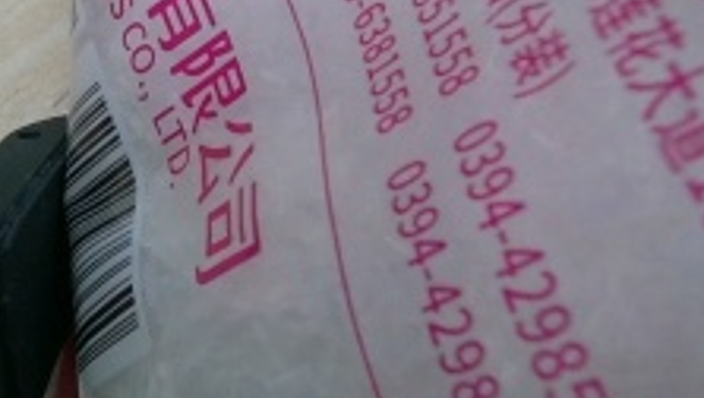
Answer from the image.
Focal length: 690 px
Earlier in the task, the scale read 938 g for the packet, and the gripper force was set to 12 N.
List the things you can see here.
A printed plastic packet, a dark gripper part, a pale surface
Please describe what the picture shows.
A close-up of a whitish plastic packet with pink Chinese text, phone numbers and a barcode, with a dark object at the left edge over a pale surface.
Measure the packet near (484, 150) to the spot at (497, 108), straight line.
0.4 centimetres
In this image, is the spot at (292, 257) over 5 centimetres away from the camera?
yep
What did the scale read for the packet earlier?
The scale read 938 g for the packet.
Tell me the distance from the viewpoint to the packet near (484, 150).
5.9 centimetres
